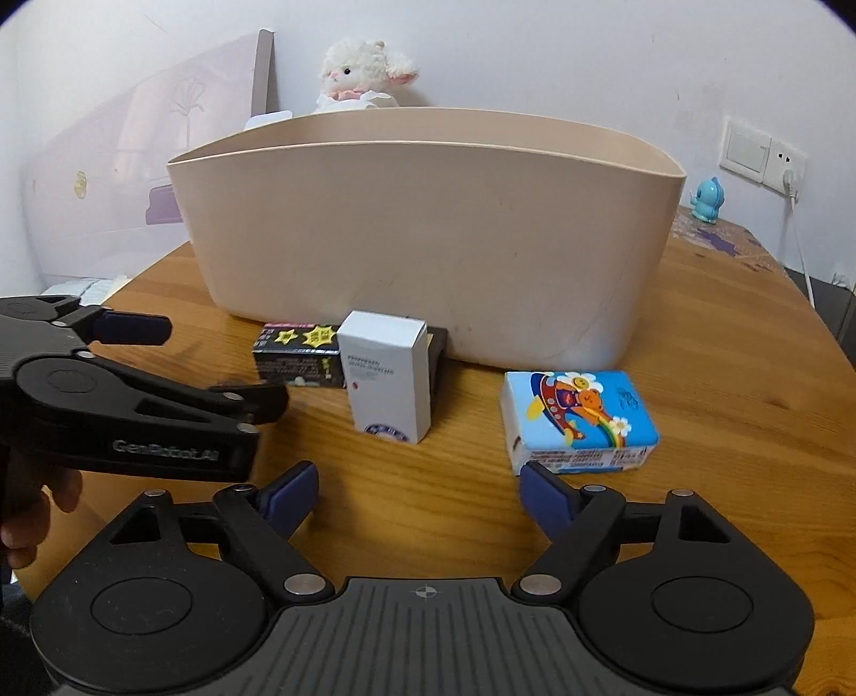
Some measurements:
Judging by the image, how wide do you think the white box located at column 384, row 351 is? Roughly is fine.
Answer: 0.03 metres
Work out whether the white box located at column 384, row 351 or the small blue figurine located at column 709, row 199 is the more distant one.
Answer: The small blue figurine
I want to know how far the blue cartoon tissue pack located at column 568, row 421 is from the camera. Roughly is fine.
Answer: 0.16 metres
